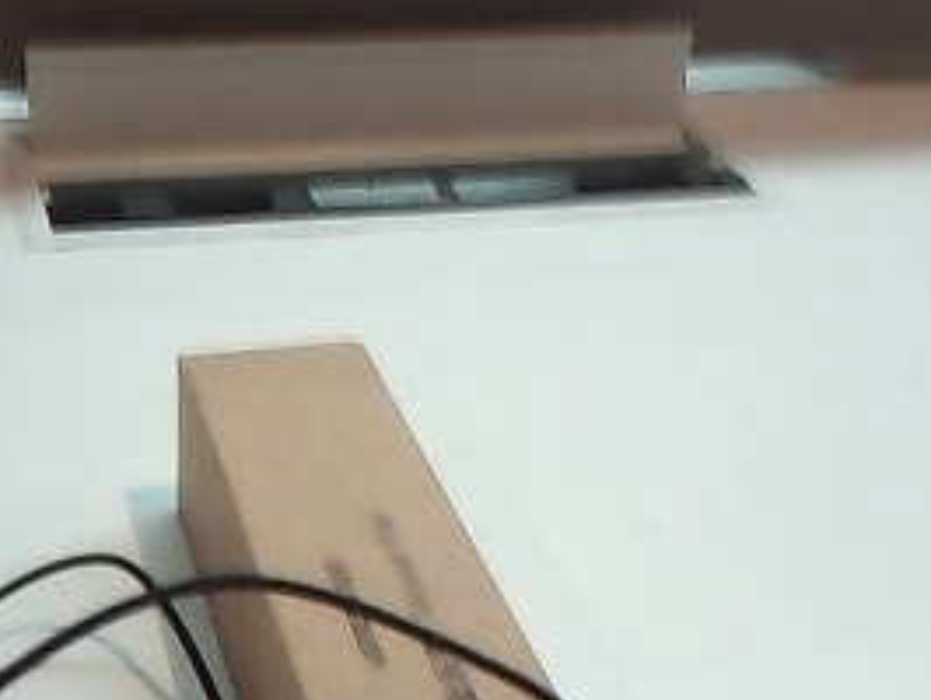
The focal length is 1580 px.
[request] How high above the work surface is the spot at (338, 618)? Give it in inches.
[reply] 2.6
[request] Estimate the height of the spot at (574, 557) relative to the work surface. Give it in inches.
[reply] 0.0
